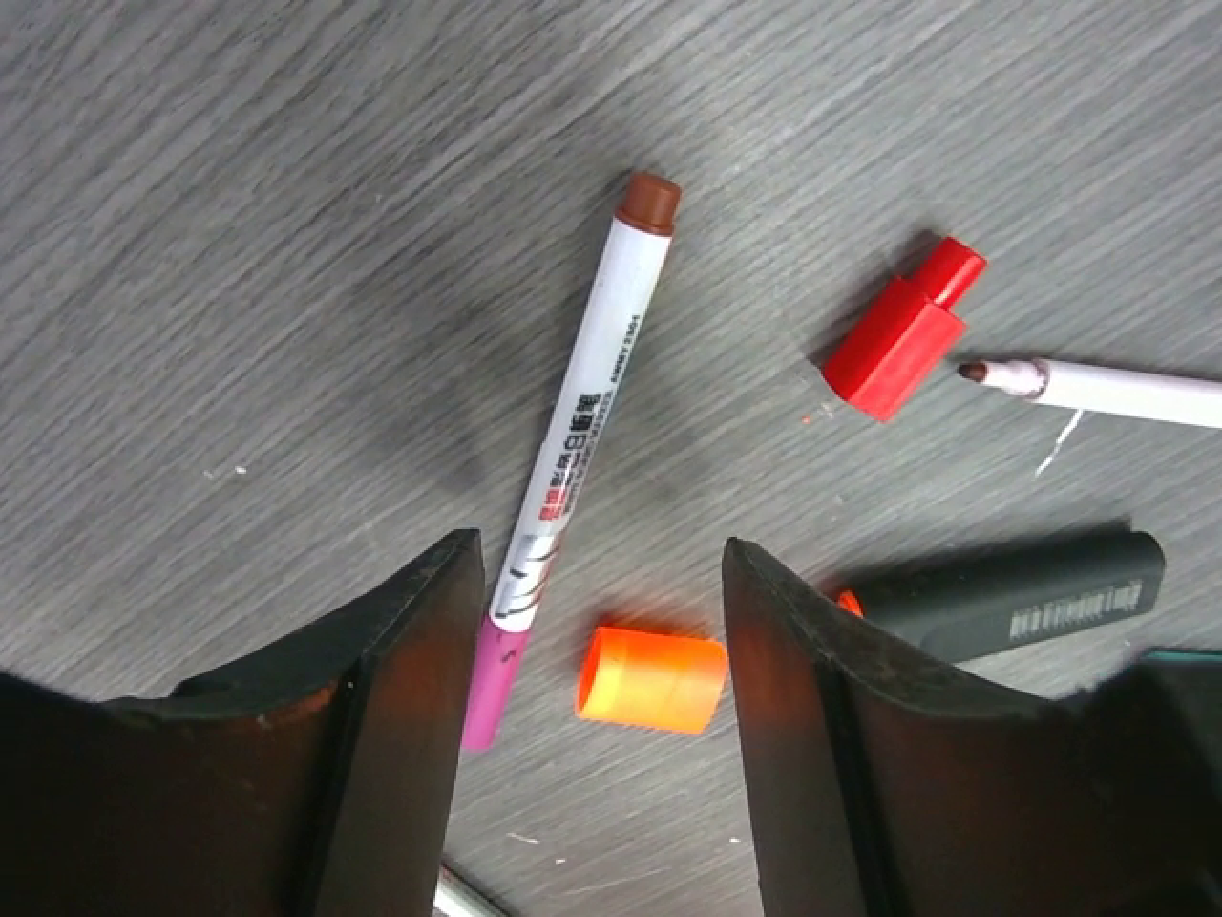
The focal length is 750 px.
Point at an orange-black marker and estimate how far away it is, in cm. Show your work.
Pixel: (995, 602)
Edges: (996, 555), (1015, 647)
Size in pixels = sqrt((1015 - 996)^2 + (647 - 555)^2) = 94 px
Real size: about 2.3 cm
Distance from the camera = focal length * real size / size in pixels = 750 * 2.3 / 94 = 18.4 cm
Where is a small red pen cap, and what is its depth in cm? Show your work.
Pixel: (909, 329)
Edges: (849, 401), (972, 250)
Size in pixels = sqrt((972 - 849)^2 + (401 - 250)^2) = 195 px
Real size: about 3.3 cm
Distance from the camera = focal length * real size / size in pixels = 750 * 3.3 / 195 = 12.7 cm
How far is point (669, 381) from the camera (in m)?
0.148
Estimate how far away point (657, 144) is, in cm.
12.4
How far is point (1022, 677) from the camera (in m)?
0.207
